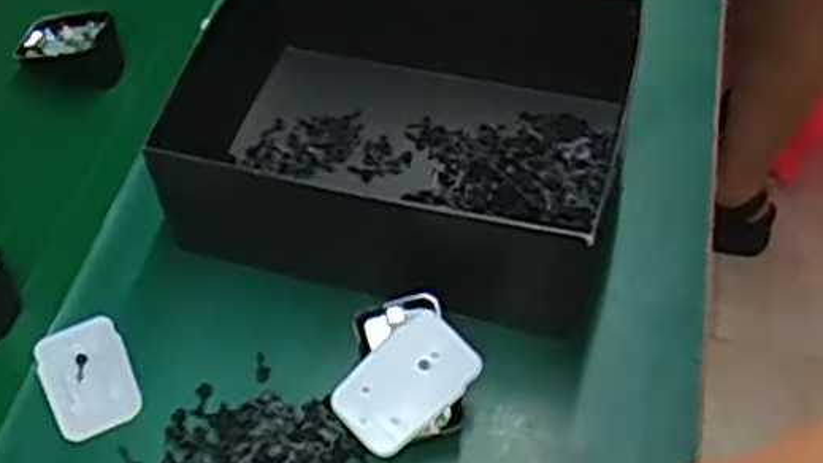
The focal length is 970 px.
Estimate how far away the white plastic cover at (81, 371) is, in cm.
51.1
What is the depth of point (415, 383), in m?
0.465
